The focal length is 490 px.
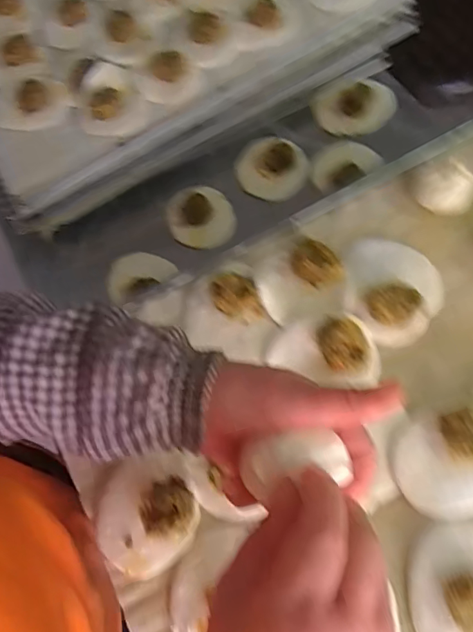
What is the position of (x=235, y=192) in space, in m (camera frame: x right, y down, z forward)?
(-0.003, -0.191, 0.750)

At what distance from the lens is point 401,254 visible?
486mm

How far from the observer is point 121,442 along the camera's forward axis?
267mm

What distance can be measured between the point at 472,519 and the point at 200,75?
56.8cm

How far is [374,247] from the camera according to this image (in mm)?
485

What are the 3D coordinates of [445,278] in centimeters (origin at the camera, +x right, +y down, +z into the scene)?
(19.8, -3.7, 48.4)

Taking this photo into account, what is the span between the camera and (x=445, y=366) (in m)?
0.451

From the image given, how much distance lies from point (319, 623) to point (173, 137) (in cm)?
56.2

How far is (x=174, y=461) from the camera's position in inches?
16.63

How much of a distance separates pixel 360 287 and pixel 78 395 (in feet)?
0.952

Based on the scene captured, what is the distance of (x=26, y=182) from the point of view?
58.3cm

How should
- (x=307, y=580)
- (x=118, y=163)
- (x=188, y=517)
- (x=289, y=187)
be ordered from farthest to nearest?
1. (x=289, y=187)
2. (x=118, y=163)
3. (x=188, y=517)
4. (x=307, y=580)

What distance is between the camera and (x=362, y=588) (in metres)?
0.205

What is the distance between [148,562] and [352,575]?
0.248 metres

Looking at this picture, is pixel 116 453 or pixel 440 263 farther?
pixel 440 263

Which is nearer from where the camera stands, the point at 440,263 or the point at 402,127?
the point at 440,263

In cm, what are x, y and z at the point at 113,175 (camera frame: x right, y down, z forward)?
(-15.9, -18.2, 61.3)

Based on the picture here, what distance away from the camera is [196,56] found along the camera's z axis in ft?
2.016

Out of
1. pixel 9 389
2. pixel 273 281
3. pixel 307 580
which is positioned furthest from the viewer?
pixel 273 281

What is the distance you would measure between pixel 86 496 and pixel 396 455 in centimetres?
26.5

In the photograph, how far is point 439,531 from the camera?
0.404 m

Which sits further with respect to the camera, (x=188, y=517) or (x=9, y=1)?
(x=9, y=1)

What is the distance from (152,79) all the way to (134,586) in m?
0.558
